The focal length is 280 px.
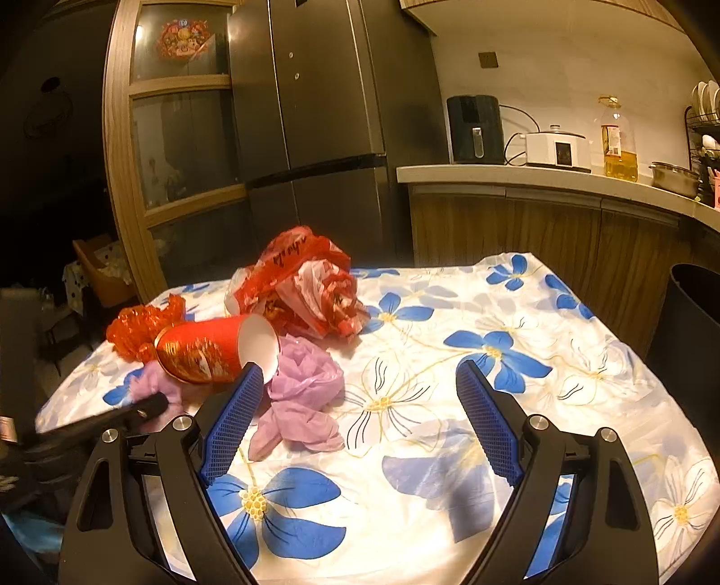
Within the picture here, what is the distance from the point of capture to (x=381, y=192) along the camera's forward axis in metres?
0.799

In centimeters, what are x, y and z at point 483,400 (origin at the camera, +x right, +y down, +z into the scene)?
(4.5, 3.8, 8.7)

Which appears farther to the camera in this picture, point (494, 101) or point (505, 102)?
point (505, 102)

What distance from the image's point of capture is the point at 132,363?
255 mm

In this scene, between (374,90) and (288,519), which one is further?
(374,90)

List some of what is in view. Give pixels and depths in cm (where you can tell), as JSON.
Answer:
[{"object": "cup", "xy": [203, 353], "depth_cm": 17.2}, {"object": "fridge", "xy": [315, 113], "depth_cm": 76.4}, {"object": "counter", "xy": [540, 176], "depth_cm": 58.2}, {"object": "purple bag", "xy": [302, 392], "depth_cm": 17.4}, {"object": "red-and-white plastic bag", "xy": [306, 284], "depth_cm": 24.7}, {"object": "dark bin", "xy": [693, 324]}]

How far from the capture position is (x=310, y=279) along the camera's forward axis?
0.250m

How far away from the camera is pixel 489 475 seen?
0.124m

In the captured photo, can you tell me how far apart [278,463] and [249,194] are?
125.8 centimetres

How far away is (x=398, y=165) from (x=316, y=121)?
0.313 meters

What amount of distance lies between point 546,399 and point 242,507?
0.222m

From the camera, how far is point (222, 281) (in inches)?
19.64

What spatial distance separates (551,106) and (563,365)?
1.268 metres

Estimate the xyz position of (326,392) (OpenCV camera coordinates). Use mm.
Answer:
(-21, 67, 182)

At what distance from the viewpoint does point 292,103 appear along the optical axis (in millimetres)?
792

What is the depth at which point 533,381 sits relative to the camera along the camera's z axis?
18.4cm

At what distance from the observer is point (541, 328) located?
25.9 centimetres

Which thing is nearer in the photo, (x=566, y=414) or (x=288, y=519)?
(x=288, y=519)
